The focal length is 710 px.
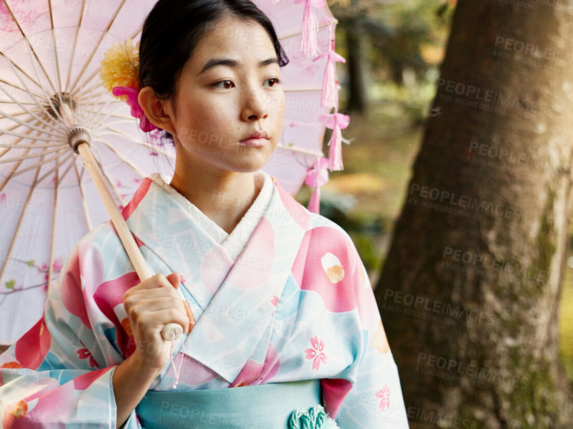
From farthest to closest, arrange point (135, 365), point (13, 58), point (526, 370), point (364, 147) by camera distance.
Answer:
point (364, 147)
point (526, 370)
point (13, 58)
point (135, 365)

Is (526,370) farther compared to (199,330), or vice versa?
(526,370)

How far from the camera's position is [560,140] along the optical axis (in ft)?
10.9

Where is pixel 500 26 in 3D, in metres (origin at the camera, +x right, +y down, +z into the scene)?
(0.99, -0.87, 3.32)

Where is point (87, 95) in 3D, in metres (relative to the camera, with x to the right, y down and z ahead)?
(-0.56, -0.33, 2.00)

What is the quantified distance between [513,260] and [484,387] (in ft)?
1.92

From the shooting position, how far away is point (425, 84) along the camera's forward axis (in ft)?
37.6

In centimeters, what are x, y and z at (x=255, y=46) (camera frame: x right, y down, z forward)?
(-7, -39, 165)

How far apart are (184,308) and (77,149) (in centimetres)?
65

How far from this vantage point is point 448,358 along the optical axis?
321 centimetres

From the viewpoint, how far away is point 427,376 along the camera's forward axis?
10.6ft

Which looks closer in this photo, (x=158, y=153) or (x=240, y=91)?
(x=240, y=91)

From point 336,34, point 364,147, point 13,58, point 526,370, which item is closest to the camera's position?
point 13,58

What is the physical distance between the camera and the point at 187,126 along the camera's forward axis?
5.37 ft

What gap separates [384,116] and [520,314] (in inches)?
387

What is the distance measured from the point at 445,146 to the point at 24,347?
2213 millimetres

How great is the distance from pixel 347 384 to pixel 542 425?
1875 millimetres

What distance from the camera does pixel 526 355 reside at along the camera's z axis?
3253 millimetres

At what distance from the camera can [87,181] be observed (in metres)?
2.21

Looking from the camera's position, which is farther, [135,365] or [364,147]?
[364,147]

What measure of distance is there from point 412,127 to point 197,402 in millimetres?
10972

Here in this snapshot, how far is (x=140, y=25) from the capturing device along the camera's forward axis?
78.3 inches

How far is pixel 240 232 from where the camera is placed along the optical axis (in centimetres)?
175
